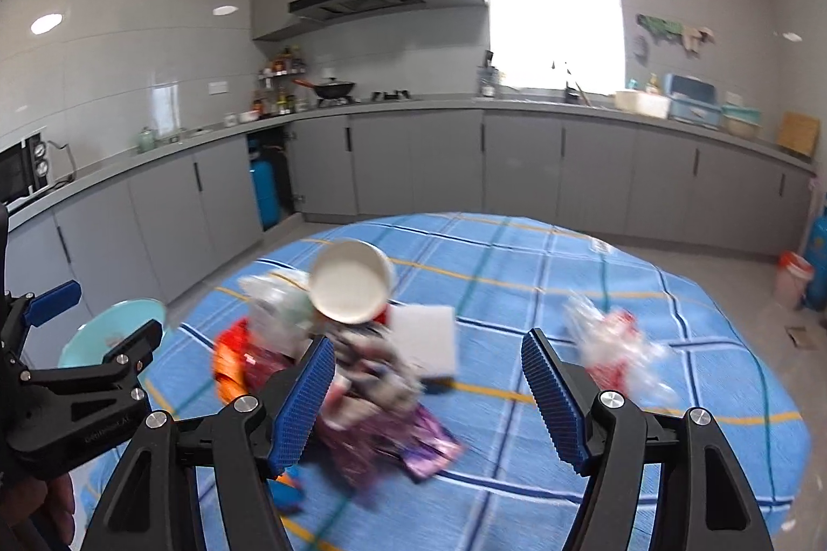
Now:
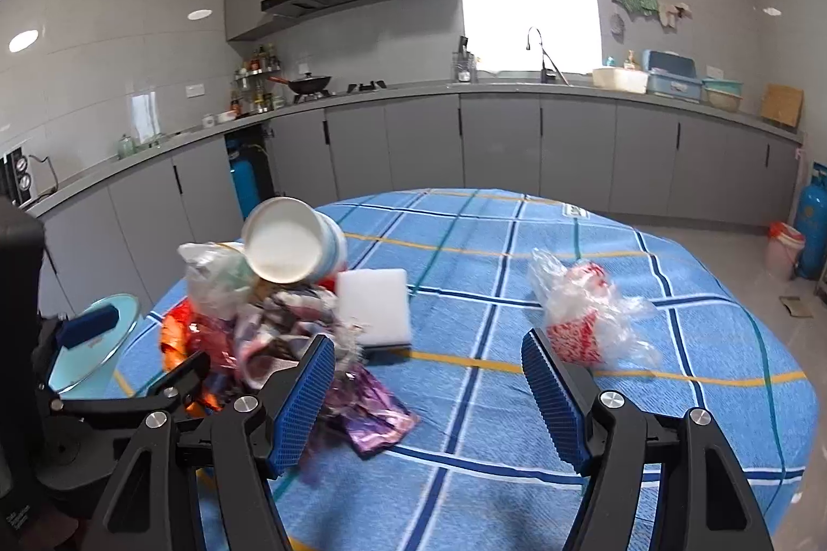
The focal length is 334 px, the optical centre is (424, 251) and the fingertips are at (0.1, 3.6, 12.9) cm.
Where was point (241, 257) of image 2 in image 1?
[305, 294]
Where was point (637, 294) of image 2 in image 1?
[659, 337]
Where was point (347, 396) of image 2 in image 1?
[401, 426]
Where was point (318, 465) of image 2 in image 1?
[375, 489]
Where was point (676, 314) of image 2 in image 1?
[691, 356]
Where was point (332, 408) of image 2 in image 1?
[389, 438]
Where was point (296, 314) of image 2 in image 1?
[360, 353]
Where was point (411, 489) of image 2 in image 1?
[461, 510]
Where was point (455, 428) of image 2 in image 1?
[498, 456]
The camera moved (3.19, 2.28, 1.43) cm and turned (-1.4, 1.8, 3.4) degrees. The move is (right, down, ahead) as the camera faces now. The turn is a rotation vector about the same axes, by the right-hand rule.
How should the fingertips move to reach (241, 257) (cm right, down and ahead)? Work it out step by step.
In image 1: (305, 294)
Lens distortion: too large to triangulate
Estimated depth ≈ 17.7 cm
Right of the camera ≈ -10.9 cm
Down from the camera ≈ 0.3 cm
From the fingertips = (right, down, depth) − fingertips = (-10.9, 0.3, 17.7) − (0.1, 3.6, 12.9) = (-11.0, -3.3, 4.8) cm
Is that point where the fingertips would close? no
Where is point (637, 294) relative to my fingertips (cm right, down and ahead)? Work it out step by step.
In image 1: (659, 337)
Lens distortion: too large to triangulate
Estimated depth ≈ 24.6 cm
Right of the camera ≈ 18.5 cm
Down from the camera ≈ 3.7 cm
From the fingertips = (right, down, depth) − fingertips = (18.5, 3.7, 24.6) − (0.1, 3.6, 12.9) = (18.4, 0.1, 11.7) cm
Is that point where the fingertips would close? no
